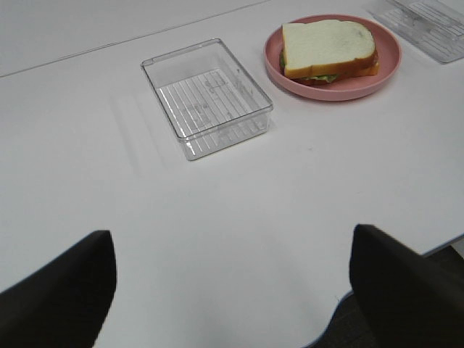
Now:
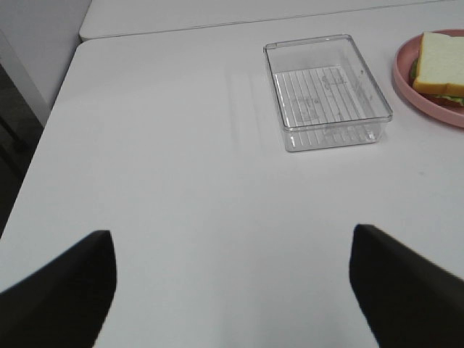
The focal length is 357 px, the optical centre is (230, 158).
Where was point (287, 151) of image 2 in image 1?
[188, 160]
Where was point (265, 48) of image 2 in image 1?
[142, 65]
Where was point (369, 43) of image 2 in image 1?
[239, 43]
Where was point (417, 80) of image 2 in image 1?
[287, 68]
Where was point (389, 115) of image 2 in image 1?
[270, 105]
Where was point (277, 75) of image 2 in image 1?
[161, 89]
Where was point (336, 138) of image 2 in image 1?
[230, 136]
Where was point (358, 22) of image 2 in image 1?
[225, 24]
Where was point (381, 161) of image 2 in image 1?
[275, 147]
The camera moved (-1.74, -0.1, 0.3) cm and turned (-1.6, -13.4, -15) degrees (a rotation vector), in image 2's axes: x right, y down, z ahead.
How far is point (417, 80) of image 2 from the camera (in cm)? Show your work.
In image 1: (287, 68)
Lens distortion: small
Without the rotation = (287, 68) rotated by (1.6, 13.4, 15) degrees = (403, 81)
Parallax in x = 403 - 417 = -14 px
Pixels from centre = 403 - 230 = 173 px
Depth = (focal length × move right - pixels from centre × move ahead) / parallax = (357 × (-1.74) - 173 × 0.3) / (-14) = (-621.18 - 51.9) / (-14) = -673.08 / (-14) = 48.1 cm
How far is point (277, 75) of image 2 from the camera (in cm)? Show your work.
In image 1: (161, 89)
Lens distortion: small
Without the rotation = (161, 89) rotated by (1.6, 13.4, 15) degrees = (266, 75)
Parallax in x = 266 - 277 = -11 px
Pixels from centre = 266 - 230 = 36 px
Depth = (focal length × move right - pixels from centre × move ahead) / parallax = (357 × (-1.74) - 36 × 0.3) / (-11) = (-621.18 - 10.8) / (-11) = -631.98 / (-11) = 57.5 cm
